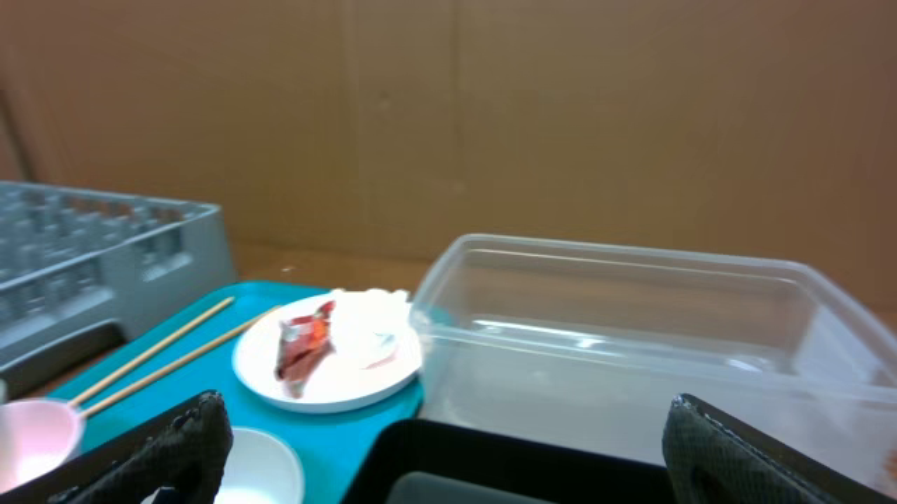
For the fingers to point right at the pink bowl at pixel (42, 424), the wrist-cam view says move down.
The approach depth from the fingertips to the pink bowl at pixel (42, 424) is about 159 millimetres.
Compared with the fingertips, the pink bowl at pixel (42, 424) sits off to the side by 279 millimetres left.
